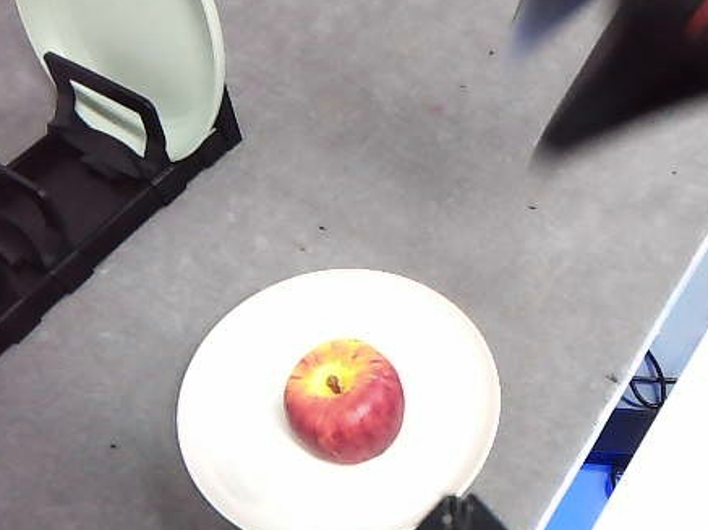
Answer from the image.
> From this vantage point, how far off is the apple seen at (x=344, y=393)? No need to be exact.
44 centimeters
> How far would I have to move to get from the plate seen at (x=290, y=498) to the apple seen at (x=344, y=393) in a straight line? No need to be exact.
7 centimeters
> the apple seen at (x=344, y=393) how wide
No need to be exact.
8 centimeters
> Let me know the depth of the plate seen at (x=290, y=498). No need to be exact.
45 centimeters
